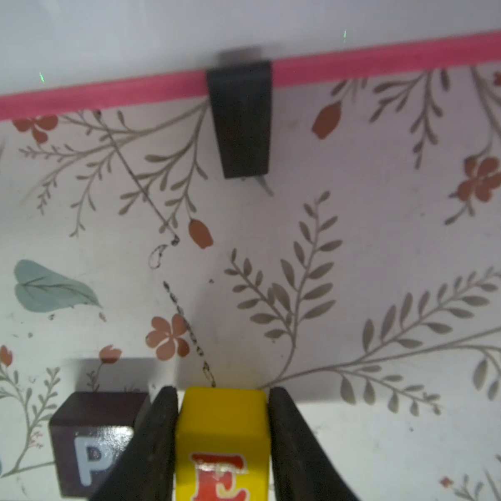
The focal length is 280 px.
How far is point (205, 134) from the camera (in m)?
0.088
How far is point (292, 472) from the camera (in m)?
0.068
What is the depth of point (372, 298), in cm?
9.2
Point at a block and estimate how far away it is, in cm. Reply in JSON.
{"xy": [222, 425], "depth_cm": 8.4}
